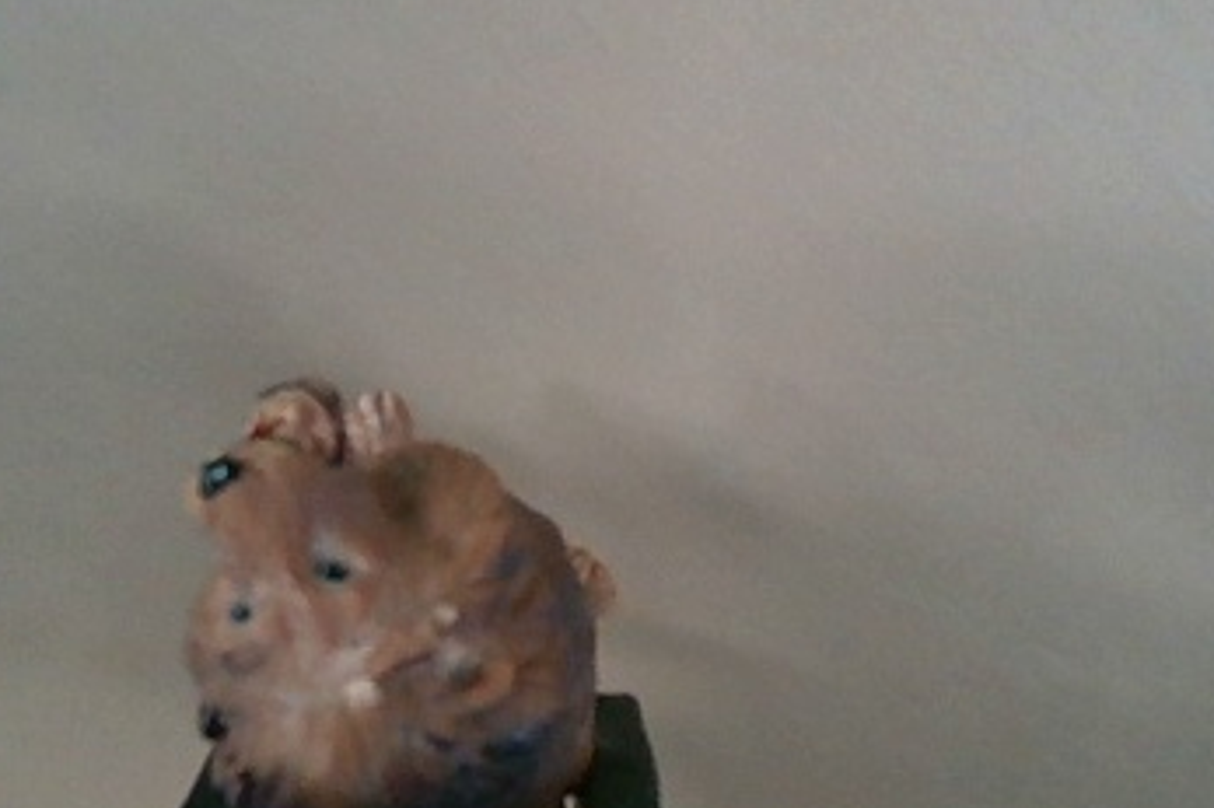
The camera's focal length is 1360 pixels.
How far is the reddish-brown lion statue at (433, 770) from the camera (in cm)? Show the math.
Real span ≈ 3.1 cm
Opposite edges: (210, 755), (580, 781)
Span in the image = √((580 − 210)² + (781 − 755)²) = 371 px
Distance from the camera = focal length × real span / span in the image = 1360 × 3.1 / 371 = 11.4 cm
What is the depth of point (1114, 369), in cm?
18.9
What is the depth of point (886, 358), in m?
0.195
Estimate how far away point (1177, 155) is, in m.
0.182
